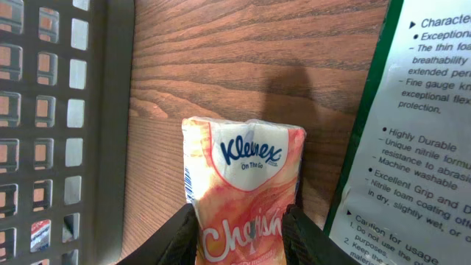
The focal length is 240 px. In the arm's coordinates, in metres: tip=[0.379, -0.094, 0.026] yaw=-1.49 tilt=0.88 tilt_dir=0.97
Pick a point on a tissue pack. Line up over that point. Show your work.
Tissue pack: pixel (246, 183)
Spot straight below the gripper: (234, 217)
Offset right in the picture ≈ 0.011 m
Offset up in the picture ≈ 0.015 m
Picture right, in the arm's axes = (cos(yaw), sin(yaw)) = (cos(-1.49), sin(-1.49)) = (0.081, -0.997)
Picture up, in the arm's axes = (-sin(yaw), cos(yaw)) = (0.997, 0.081)
Move = offset right × picture right + offset up × picture up = 0.011 × (0.081, -0.997) + 0.015 × (0.997, 0.081) = (0.016, -0.010) m
Goal = tip + move = (0.379, -0.094) + (0.016, -0.010) = (0.395, -0.104) m
Distance to move = √(0.016² + (-0.010)²) = 0.019 m
Lined up to begin with (within 0.02 m)? 0.019 < 0.02, so yes
